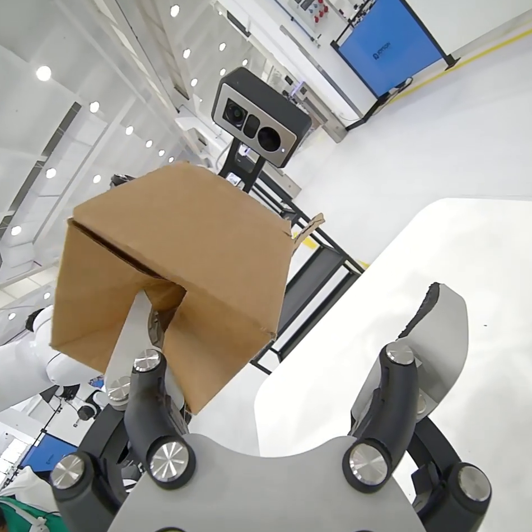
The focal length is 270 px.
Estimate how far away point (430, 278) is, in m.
0.427
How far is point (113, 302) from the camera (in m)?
0.116
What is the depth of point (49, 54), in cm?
300.9
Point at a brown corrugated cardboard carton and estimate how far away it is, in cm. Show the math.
Position in the image: (180, 236)
Endpoints: (66, 232), (277, 324)
Size in pixels = sqrt((277 - 66)**2 + (324 - 232)**2) = 230 px
Physical size ~ 7.9 cm
Depth = focal length * physical size / size in pixels = 270 * 7.9 / 230 = 9.3 cm
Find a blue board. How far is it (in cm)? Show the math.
Position in the image: (387, 49)
Endpoints: (353, 69), (416, 20)
Size in pixels = sqrt((416 - 353)**2 + (69 - 20)**2) = 80 px
Physical size ~ 87.0 cm
Depth = focal length * physical size / size in pixels = 270 * 87.0 / 80 = 293.6 cm
